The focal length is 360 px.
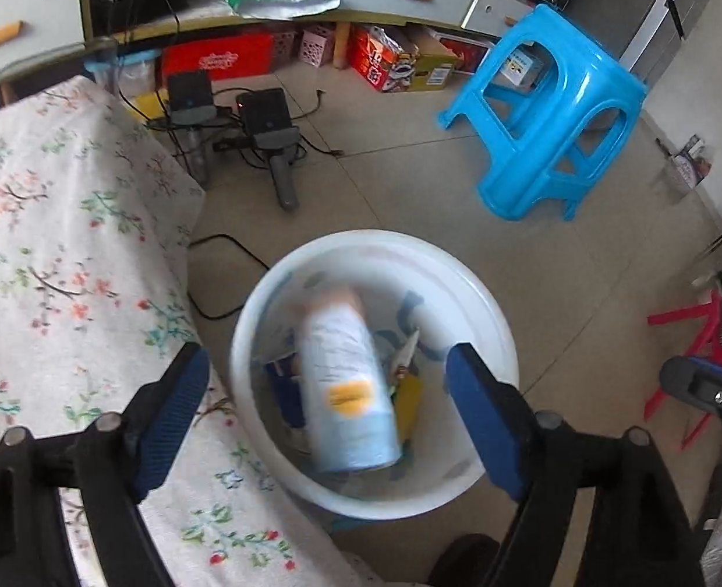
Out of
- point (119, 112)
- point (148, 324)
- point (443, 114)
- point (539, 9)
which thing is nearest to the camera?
point (148, 324)

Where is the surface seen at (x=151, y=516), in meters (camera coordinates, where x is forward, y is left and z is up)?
(0.123, 0.094, -0.109)

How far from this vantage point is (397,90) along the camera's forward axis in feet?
2.928

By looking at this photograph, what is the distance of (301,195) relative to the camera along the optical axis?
637 mm

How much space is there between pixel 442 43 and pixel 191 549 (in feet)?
4.283

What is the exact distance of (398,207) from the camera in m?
0.698

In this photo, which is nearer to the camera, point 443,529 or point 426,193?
point 443,529

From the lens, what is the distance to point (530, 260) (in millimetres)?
760

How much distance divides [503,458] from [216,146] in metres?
0.648

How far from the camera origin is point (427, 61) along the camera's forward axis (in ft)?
2.796

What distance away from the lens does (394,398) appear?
1.065 feet

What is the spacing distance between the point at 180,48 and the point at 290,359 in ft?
2.380

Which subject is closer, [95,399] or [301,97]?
[95,399]

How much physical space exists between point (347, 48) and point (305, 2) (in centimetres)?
31.8

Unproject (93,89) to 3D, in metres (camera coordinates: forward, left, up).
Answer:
(0.218, 0.243, 0.182)

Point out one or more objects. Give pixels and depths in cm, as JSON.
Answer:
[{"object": "bright blue plastic stool", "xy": [549, 122], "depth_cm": 61.1}, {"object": "white round plastic basin", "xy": [497, 320], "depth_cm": 24.5}, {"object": "table", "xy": [20, 239], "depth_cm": 14.7}]

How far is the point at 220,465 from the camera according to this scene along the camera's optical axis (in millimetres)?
147

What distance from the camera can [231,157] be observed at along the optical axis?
24.63 inches
